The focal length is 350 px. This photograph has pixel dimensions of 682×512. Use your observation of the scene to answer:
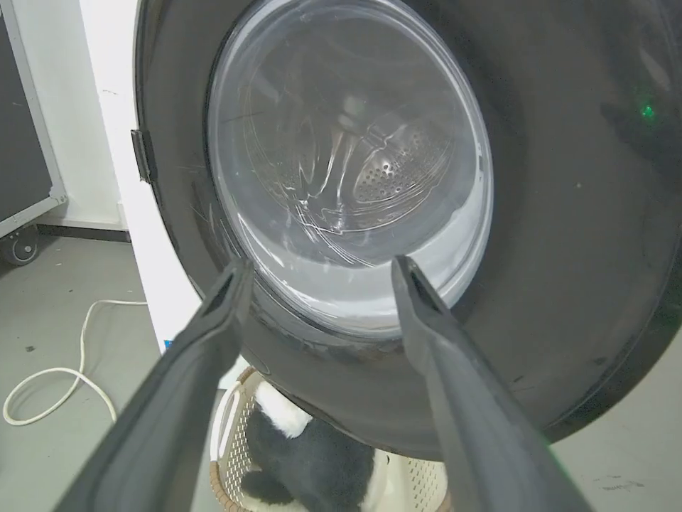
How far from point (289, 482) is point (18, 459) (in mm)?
467

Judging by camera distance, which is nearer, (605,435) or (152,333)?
(605,435)

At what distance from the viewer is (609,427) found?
25.84 inches

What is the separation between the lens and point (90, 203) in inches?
43.62

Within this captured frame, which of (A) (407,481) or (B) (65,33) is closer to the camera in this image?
(A) (407,481)

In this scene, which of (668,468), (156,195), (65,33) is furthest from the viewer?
(65,33)

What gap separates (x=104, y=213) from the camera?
112.5cm

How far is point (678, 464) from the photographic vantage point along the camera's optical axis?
0.595m

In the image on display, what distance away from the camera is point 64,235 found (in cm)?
117.4

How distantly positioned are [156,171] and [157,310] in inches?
10.05

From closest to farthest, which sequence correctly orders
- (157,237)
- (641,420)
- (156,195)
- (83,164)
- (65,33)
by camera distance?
1. (156,195)
2. (157,237)
3. (641,420)
4. (65,33)
5. (83,164)

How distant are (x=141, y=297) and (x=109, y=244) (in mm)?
387

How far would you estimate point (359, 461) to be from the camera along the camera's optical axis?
0.462 m

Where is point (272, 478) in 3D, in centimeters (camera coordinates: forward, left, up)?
(49.9, 9.9, -32.0)

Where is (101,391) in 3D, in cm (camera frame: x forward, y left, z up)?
(65.5, 46.6, -26.4)

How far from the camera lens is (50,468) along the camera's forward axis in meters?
0.530

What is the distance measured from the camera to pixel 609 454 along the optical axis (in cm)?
60.9

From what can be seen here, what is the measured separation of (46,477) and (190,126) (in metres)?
0.591

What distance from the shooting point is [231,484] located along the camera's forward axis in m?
0.464

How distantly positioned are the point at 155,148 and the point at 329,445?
1.437 feet

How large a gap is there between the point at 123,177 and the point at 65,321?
24.00 inches

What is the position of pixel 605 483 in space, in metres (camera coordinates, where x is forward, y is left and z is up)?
(0.566, -0.435, -0.374)
